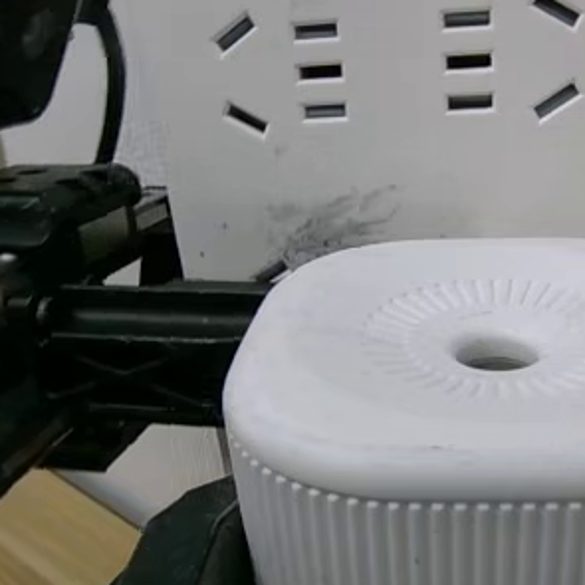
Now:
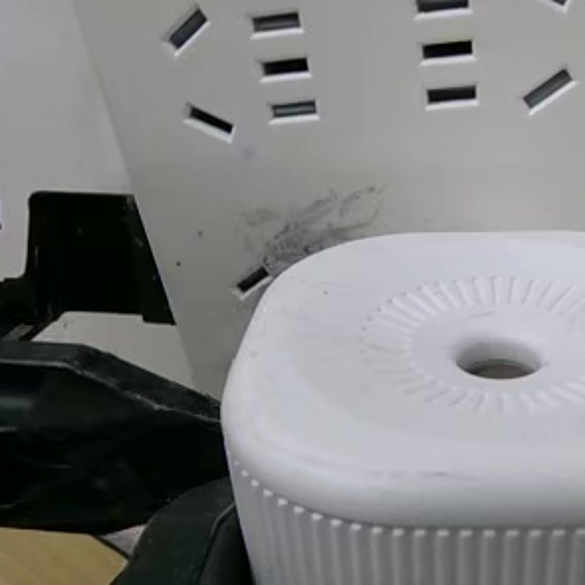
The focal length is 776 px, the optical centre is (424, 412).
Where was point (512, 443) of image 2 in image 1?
moved
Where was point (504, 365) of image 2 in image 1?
moved
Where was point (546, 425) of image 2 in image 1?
moved
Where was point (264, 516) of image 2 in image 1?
on the gripper
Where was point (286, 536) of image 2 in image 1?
on the gripper
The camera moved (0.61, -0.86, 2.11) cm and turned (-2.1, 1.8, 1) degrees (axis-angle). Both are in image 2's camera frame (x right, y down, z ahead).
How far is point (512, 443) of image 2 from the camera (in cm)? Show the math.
Same point in image 1: it moved, so can't triangulate
Depth: about 6.4 cm
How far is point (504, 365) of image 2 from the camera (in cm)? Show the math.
Same point in image 1: it moved, so can't triangulate
Depth: about 8.4 cm
